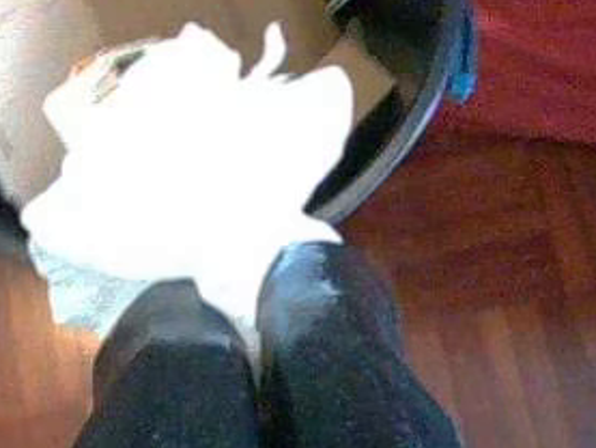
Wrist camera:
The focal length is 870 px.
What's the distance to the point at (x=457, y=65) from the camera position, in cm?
44.5cm
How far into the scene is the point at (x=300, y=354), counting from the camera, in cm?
6.8cm
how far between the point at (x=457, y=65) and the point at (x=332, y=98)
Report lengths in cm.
34.7cm
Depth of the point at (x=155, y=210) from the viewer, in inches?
3.7in
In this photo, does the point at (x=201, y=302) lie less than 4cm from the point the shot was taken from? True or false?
false
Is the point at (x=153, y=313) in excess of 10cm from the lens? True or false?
false
